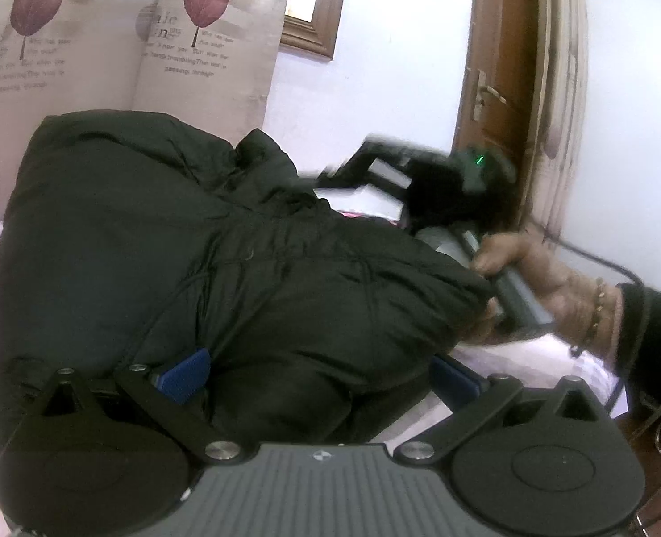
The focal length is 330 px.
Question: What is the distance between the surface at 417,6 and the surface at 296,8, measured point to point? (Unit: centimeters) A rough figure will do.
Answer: Approx. 37 centimeters

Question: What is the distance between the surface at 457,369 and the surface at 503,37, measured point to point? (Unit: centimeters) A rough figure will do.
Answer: Approx. 133 centimeters

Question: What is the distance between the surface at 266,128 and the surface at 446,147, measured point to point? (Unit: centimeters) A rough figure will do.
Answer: Approx. 59 centimeters

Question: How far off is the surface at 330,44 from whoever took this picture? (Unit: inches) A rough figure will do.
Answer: Approx. 22 inches

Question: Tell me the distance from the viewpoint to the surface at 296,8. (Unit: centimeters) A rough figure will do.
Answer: Approx. 49 centimeters

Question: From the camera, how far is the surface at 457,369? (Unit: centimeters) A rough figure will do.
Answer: Approx. 11 centimeters

